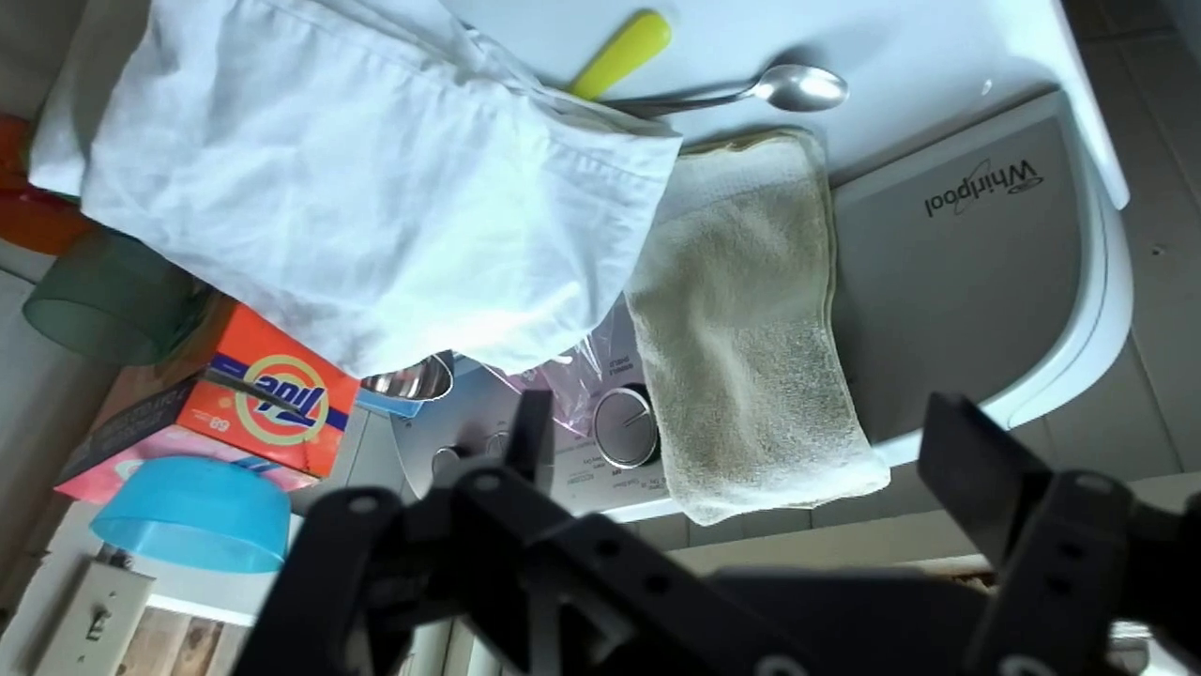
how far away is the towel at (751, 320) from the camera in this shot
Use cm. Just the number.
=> 49.0
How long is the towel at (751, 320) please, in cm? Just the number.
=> 26.9
